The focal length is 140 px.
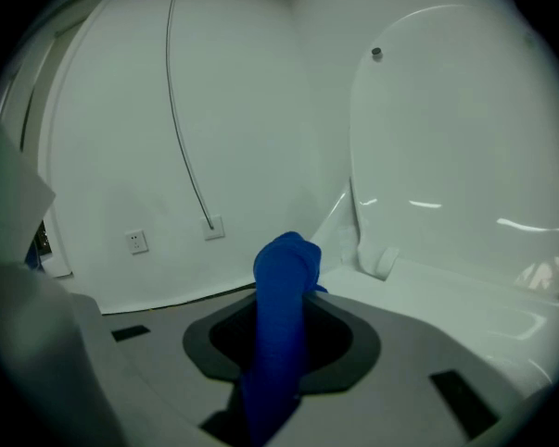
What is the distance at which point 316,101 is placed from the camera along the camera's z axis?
605 millimetres

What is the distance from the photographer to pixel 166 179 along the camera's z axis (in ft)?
1.50

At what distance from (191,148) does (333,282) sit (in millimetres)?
641

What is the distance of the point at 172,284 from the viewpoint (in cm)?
53.0

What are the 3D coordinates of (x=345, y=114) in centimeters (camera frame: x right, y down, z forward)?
(29.2, -48.8, 49.2)

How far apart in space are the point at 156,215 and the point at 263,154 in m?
0.54

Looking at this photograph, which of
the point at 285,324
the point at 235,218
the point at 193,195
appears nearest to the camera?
the point at 285,324

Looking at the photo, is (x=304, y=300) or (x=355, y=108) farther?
(x=355, y=108)

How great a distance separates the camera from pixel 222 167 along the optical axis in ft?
1.77

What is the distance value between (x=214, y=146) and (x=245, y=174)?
17.5 cm

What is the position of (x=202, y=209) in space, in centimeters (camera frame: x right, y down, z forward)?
(-32.2, -5.8, 54.2)

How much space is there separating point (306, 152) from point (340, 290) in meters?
0.73

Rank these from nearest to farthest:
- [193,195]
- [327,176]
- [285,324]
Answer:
[285,324] < [193,195] < [327,176]

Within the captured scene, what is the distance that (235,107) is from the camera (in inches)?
19.37

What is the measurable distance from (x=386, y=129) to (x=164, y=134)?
0.69 m

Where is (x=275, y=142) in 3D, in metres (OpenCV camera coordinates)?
(-0.019, -0.385, 0.611)

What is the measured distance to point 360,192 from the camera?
162mm

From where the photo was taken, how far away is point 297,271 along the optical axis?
3.54 inches

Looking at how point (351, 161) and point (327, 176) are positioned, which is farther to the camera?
point (327, 176)

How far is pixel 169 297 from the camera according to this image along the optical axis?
0.53m

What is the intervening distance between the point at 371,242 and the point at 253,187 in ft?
1.80

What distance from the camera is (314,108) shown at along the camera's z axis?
635mm

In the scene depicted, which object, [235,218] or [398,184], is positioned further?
[235,218]
